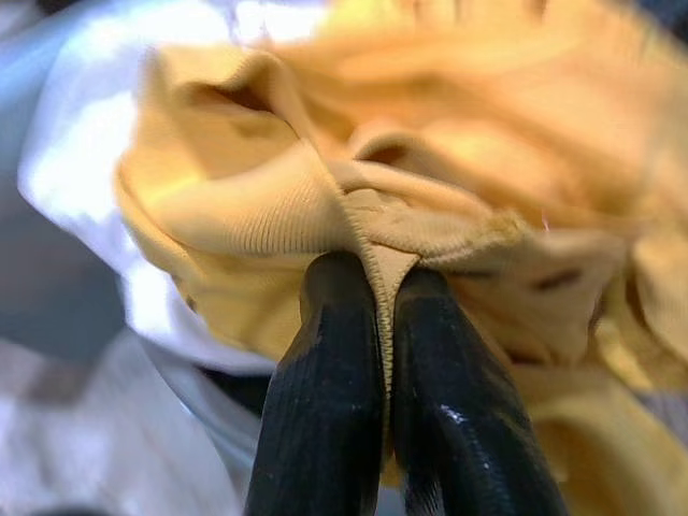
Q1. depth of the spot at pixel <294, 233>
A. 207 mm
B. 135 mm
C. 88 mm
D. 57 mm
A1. C

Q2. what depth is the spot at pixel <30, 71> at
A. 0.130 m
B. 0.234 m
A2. B

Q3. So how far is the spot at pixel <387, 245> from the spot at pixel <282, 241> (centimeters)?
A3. 2.3 cm.

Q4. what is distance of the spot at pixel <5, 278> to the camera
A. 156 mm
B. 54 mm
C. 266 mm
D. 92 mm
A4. C

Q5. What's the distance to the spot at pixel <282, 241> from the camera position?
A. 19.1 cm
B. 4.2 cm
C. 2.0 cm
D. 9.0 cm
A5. D

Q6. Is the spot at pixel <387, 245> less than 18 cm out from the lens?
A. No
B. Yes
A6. B

